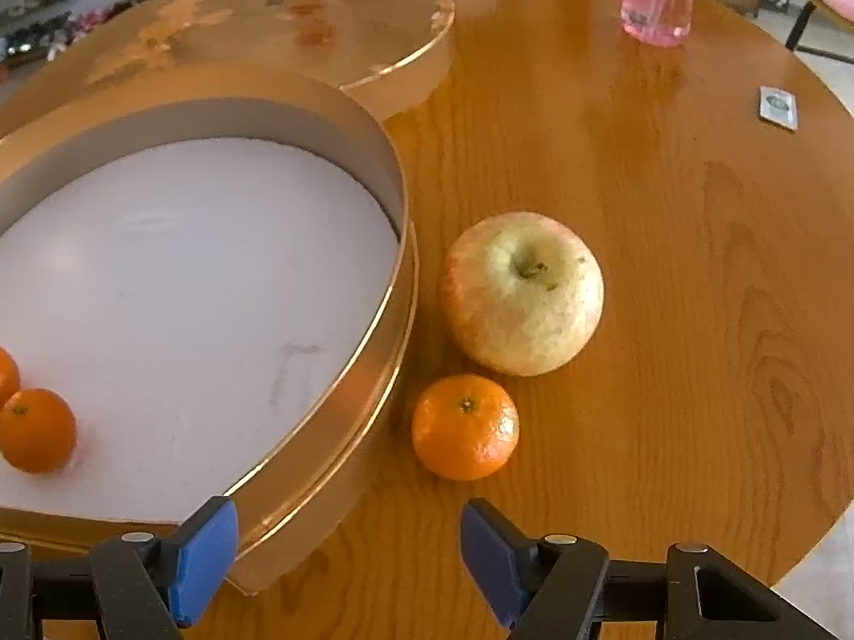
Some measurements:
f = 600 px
Operator: How far back from the lens is the apple (meters)? Roughly is fine.
Robot: 0.24 m
Operator: I want the one farther from the camera, the box lid or the tabletop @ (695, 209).
Robot: the box lid
Operator: Tell me the width of the apple in the real world. I need it in meters. Roughly is fine.
Robot: 0.07 m
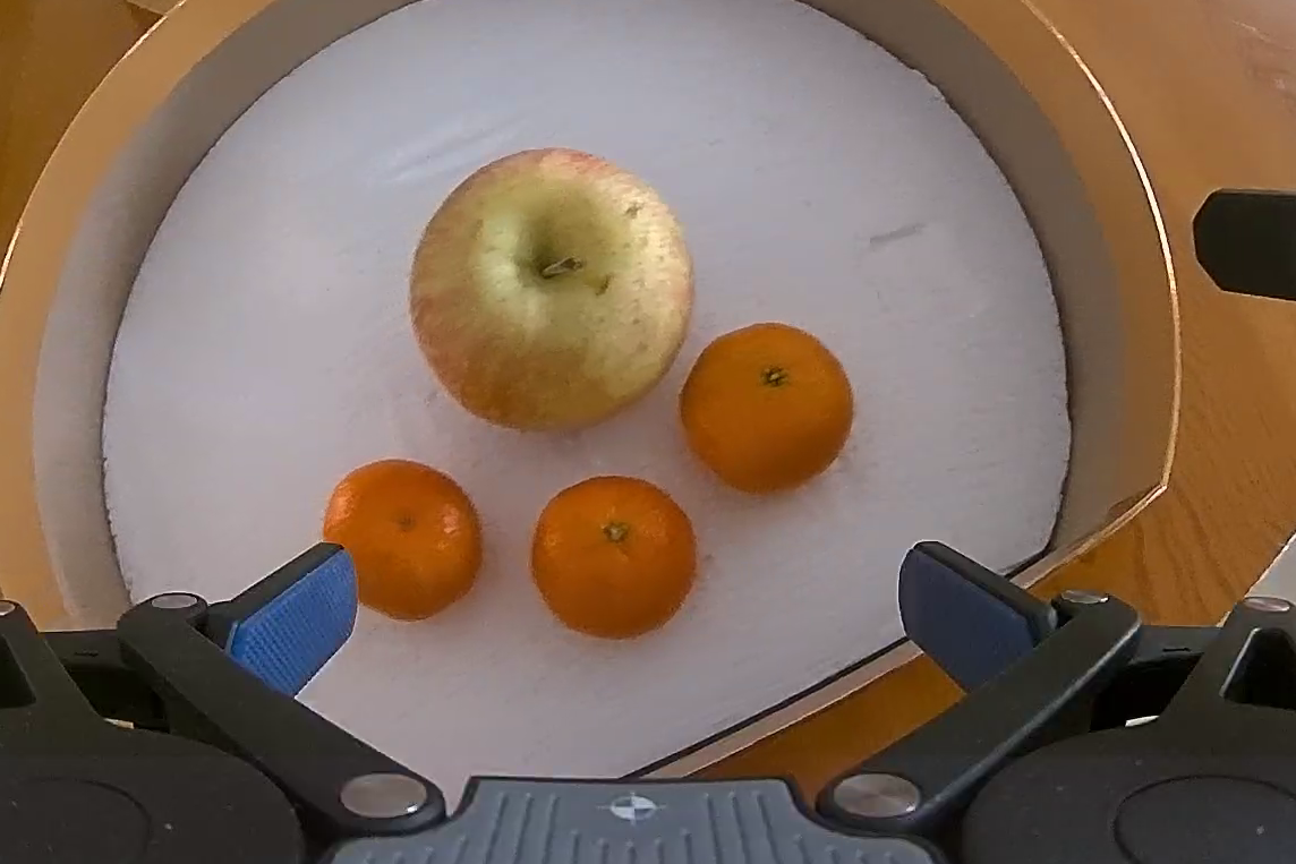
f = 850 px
Operator: How far back from the lens is the white round tray (meters)? Roughly is fine.
Robot: 0.30 m
Operator: Tell me the width of the yellow-red apple in the real world. I need it in meters. Roughly is fine.
Robot: 0.07 m
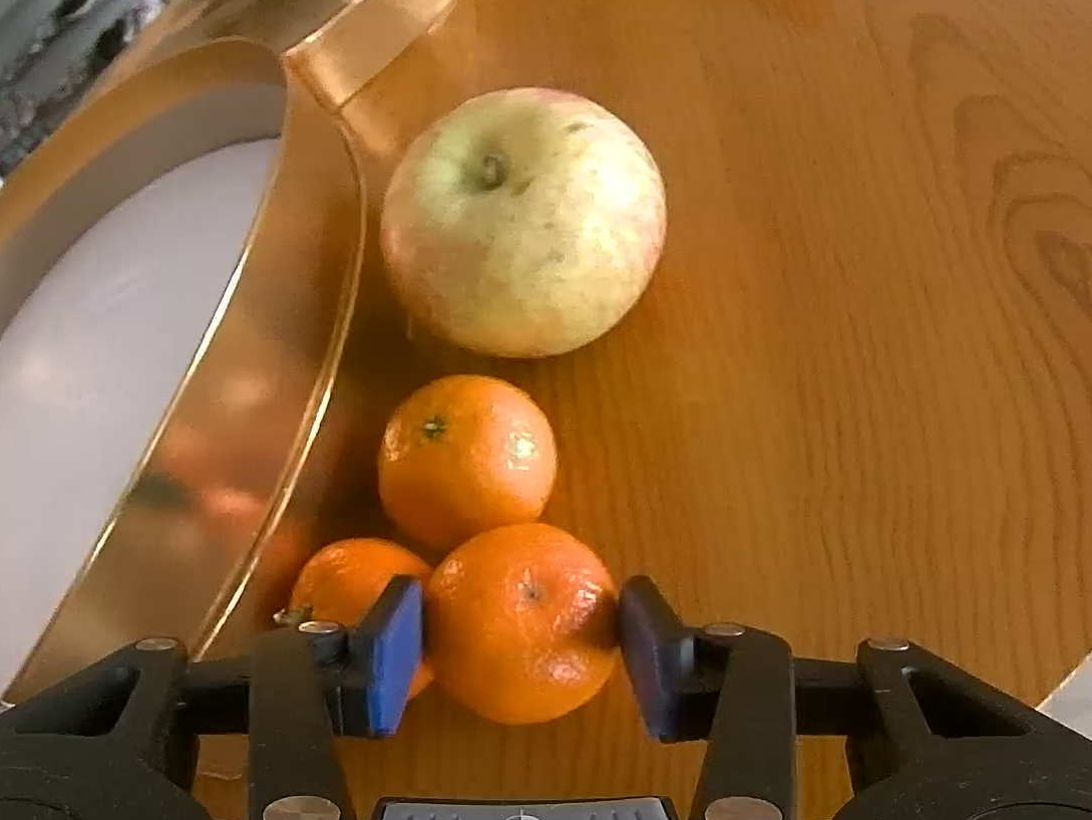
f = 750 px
Operator: How far back from the lens is the yellow-green apple (meters)? Roughly is fine.
Robot: 0.17 m
Operator: Tell me the width of the yellow-green apple in the real world. I need it in meters. Roughly is fine.
Robot: 0.07 m
